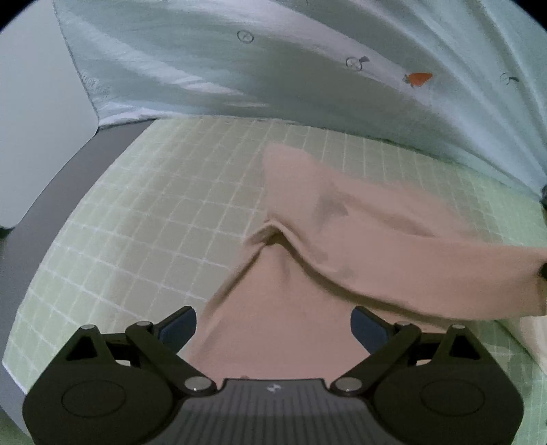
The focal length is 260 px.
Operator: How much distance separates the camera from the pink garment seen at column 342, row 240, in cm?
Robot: 32.0 centimeters
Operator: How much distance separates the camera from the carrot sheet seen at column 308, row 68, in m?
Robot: 0.370 meters
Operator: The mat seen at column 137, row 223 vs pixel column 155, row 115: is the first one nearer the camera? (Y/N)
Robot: Y
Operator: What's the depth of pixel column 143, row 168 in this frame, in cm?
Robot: 40.9 centimeters
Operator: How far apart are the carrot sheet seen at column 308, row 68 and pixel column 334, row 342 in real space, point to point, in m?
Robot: 0.434 meters
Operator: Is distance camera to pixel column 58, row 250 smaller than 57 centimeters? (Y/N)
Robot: Y
